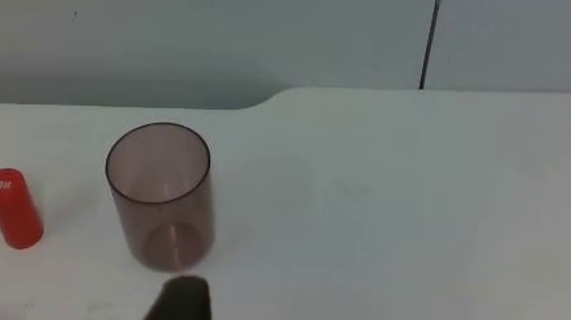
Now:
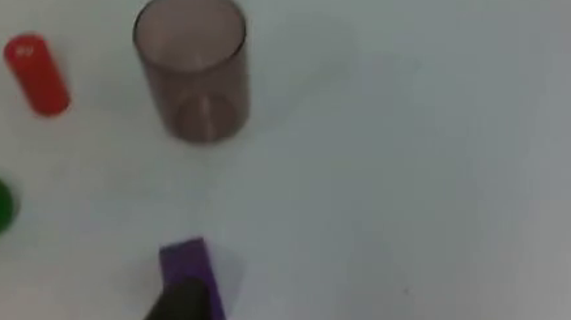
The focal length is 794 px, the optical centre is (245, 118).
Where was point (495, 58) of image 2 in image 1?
[443, 182]
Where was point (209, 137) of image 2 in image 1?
[177, 264]
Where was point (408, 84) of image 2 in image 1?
[364, 208]
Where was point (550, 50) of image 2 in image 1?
[493, 174]
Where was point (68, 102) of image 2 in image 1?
[42, 234]
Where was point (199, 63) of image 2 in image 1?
[167, 193]
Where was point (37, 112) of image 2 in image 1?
[11, 245]
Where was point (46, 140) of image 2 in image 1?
[20, 271]
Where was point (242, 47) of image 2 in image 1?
[207, 177]
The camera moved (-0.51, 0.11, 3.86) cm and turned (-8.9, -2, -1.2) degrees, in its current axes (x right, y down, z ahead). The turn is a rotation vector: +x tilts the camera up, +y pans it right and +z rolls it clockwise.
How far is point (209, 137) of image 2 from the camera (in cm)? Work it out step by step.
Same point in image 1: (177, 264)
Lens distortion: small
Without the rotation = (177, 264) rotated by (8.9, 2, 1.2) degrees = (204, 138)
Shift in x = 204 - 209 = -5 px, too small to triangulate
Depth: about 54.0 cm
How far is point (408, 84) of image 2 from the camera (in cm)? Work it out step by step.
Same point in image 1: (364, 208)
Lens distortion: small
Without the rotation = (364, 208) rotated by (8.9, 2, 1.2) degrees = (391, 87)
Shift in x = 391 - 408 = -17 px
Pixels from centre = 391 - 245 = 146 px
Depth = (focal length * move right - pixels from centre * move ahead) / shift = (794 * (-0.51) - 146 * 3.86) / (-17) = (-404.94 - 563.56) / (-17) = -968.5 / (-17) = 57.0 cm
